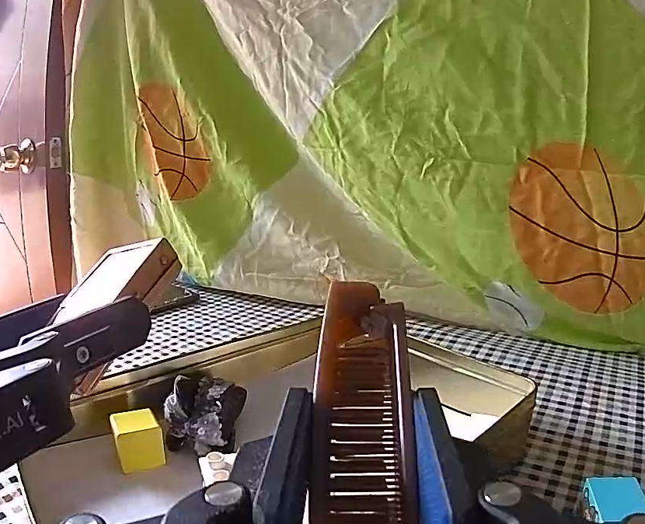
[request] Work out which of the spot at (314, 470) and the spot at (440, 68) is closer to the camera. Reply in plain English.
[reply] The spot at (314, 470) is nearer the lens.
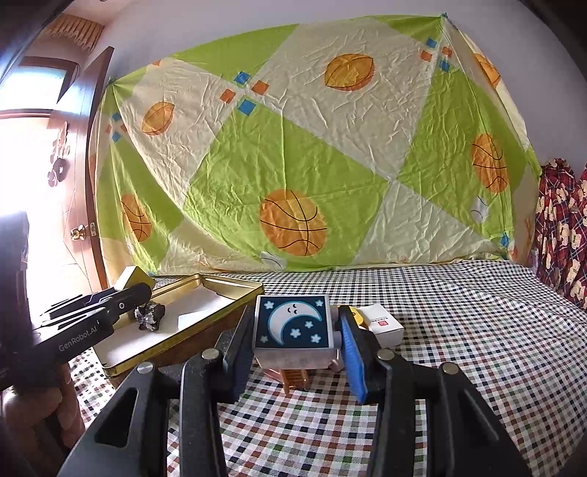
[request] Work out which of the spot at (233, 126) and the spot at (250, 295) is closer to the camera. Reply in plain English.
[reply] The spot at (250, 295) is nearer the lens.
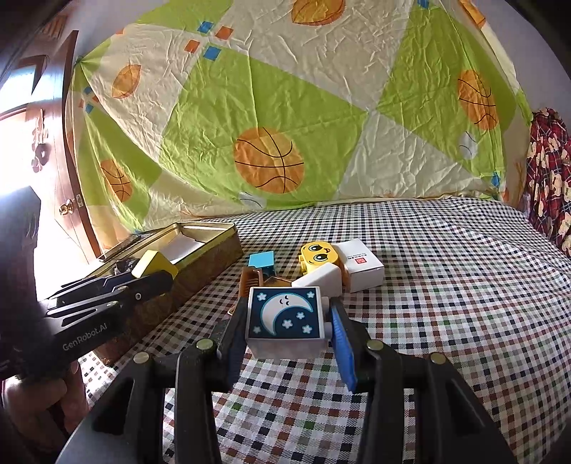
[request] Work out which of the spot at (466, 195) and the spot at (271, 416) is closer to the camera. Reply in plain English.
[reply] The spot at (271, 416) is nearer the lens.
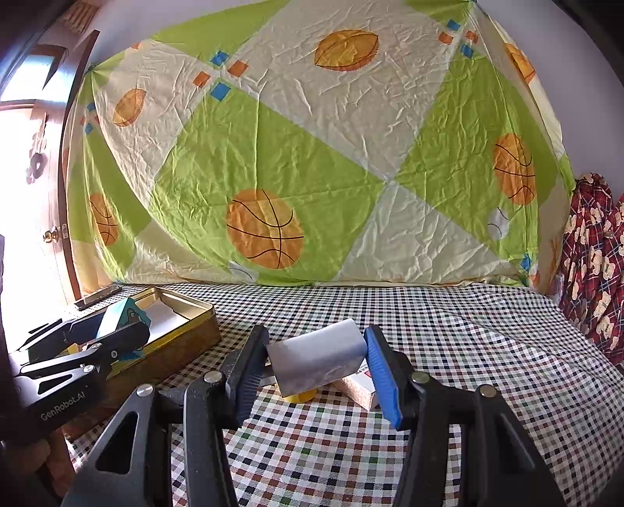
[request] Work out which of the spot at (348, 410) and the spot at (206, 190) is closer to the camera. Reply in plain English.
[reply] The spot at (348, 410) is nearer the lens.
